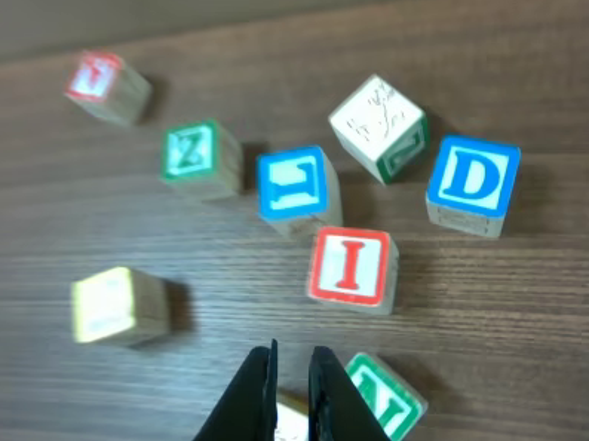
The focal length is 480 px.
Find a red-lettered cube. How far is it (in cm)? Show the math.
Position in the image: (353, 266)
Opposite edges: (349, 306), (360, 229)
Apparent span = sqrt((360 - 349)^2 + (306 - 229)^2) = 78 px
True span ≈ 3.1 cm
Distance from the camera = focal length * true span / apparent span = 480 * 3.1 / 78 = 19.1 cm
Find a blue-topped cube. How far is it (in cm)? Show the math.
Position in the image: (476, 164)
Opposite edges: (459, 229), (483, 141)
Apparent span = sqrt((483 - 459)^2 + (229 - 141)^2) = 91 px
True span ≈ 3.7 cm
Distance from the camera = focal length * true span / apparent span = 480 * 3.7 / 91 = 19.5 cm
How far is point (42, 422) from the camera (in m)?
0.24
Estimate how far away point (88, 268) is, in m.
0.27
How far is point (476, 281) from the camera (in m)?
0.20
